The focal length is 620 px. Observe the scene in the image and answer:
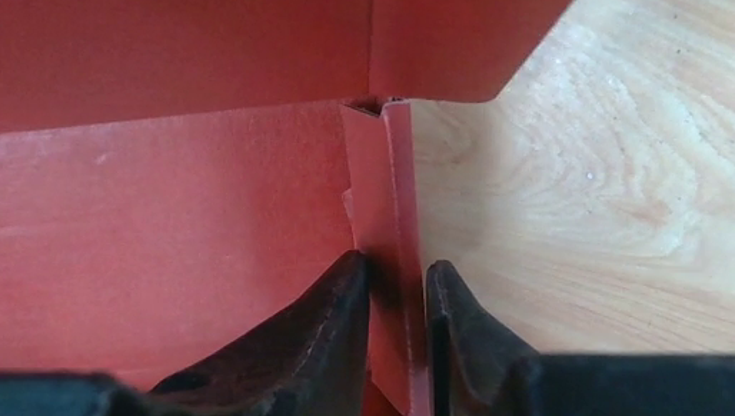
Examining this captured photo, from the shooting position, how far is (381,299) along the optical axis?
148mm

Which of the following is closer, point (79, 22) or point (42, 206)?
point (79, 22)

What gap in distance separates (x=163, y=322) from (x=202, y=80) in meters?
0.064

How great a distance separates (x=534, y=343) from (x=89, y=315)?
0.115 meters

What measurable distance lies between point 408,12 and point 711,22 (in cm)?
6.7

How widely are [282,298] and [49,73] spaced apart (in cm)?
7.3

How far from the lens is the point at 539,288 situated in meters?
0.156

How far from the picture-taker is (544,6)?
0.129 metres

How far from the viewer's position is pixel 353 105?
0.462ft

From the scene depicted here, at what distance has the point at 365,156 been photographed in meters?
0.139

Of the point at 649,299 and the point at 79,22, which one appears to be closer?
the point at 79,22

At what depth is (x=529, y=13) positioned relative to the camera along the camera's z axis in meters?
0.129

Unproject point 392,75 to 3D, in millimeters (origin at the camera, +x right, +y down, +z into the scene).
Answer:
(6, -29, 134)

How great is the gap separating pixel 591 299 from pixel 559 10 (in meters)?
0.073

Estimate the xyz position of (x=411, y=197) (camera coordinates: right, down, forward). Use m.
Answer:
(0.010, -0.002, 0.136)

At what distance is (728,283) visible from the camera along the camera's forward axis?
149mm

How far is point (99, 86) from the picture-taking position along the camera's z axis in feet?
0.446

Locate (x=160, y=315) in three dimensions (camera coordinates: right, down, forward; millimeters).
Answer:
(-52, 27, 161)

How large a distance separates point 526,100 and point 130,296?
10.8 cm

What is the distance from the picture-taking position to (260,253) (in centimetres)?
15.6
